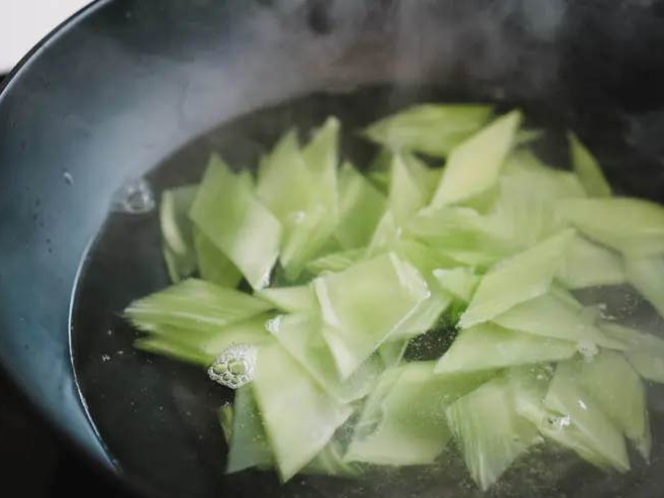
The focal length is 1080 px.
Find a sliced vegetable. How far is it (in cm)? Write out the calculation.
Location: (194, 307)
Edges: (124, 310), (268, 303)
Size in pixels = √((268 − 124)² + (310 − 303)²) = 144 px
Actual size ≈ 4.0 cm
Depth = focal length × actual size / size in pixels = 1080 × 4.0 / 144 = 30.0 cm
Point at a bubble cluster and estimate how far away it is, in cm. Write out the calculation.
Location: (234, 366)
Edges: (215, 381), (256, 350)
Size in pixels = √((256 − 215)² + (381 − 350)²) = 51 px
Actual size ≈ 1.4 cm
Depth = focal length × actual size / size in pixels = 1080 × 1.4 / 51 = 29.6 cm
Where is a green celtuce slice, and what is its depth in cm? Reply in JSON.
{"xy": [643, 226], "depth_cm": 32.9}
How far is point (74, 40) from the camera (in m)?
0.313
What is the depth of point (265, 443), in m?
0.278
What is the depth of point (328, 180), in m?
0.339
